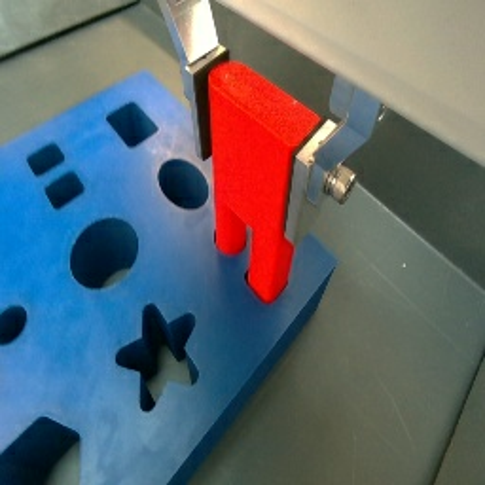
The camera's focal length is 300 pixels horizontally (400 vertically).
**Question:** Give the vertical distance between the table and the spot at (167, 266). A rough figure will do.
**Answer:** Its height is 50 mm.

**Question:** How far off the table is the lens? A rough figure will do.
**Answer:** It's 212 mm up.

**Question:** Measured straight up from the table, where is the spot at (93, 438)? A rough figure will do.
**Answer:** Its height is 50 mm.

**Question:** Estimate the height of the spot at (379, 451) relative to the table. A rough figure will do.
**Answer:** Its height is 0 mm.

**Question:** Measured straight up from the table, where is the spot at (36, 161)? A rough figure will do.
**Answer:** It's 44 mm up.

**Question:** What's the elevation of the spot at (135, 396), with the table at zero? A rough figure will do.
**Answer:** It's 50 mm up.

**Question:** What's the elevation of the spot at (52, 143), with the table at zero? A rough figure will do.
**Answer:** Its height is 50 mm.

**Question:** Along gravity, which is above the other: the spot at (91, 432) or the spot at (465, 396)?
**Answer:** It's the spot at (91, 432).

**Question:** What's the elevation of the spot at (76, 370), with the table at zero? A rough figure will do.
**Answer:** It's 50 mm up.

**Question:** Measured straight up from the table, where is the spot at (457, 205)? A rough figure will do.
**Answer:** Its height is 37 mm.

